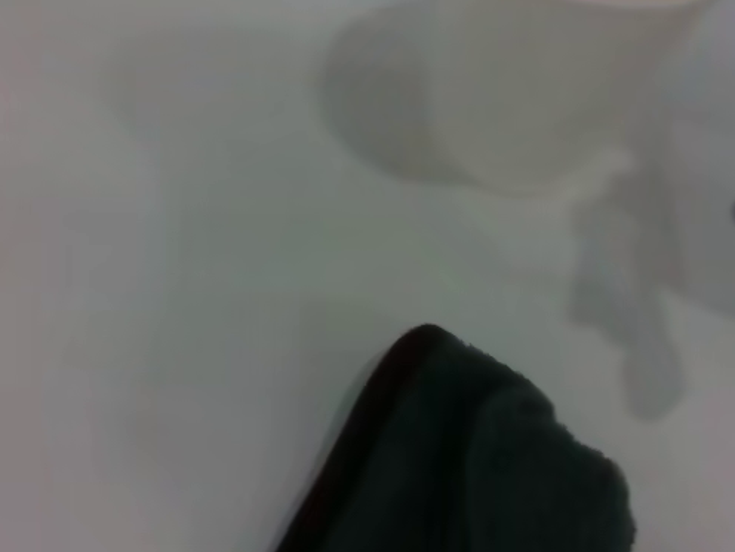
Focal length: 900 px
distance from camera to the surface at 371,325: 0.236 metres
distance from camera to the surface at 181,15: 0.278 metres
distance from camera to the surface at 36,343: 0.222 metres
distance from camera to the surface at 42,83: 0.260 metres
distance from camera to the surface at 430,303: 0.241 metres
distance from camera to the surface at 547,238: 0.255 metres
